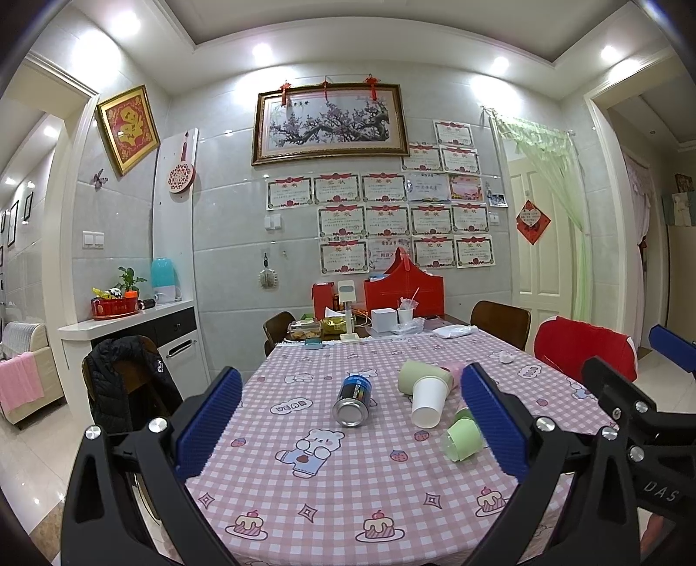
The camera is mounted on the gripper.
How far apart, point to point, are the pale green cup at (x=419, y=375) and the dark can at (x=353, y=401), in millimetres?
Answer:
approx. 161 mm
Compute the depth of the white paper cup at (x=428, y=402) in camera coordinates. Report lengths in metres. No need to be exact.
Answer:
approx. 0.43 m
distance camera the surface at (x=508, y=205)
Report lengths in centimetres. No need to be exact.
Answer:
approx. 153 cm
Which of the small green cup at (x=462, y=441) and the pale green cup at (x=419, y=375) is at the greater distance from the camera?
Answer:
the pale green cup
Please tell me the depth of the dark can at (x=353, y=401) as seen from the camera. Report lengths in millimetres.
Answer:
approx. 447 mm
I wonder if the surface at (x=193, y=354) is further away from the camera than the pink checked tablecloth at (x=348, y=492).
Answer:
yes
